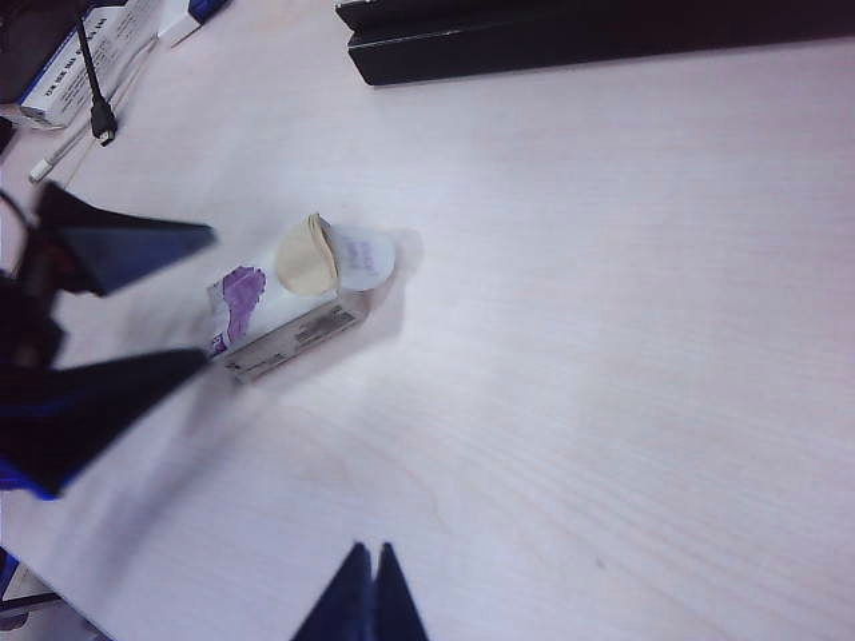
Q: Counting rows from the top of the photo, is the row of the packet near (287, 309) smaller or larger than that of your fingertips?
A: Smaller.
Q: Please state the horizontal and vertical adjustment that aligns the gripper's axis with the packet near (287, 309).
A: 2.5 in left and 2.4 in down.
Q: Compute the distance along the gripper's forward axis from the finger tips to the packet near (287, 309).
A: 7.0 in.
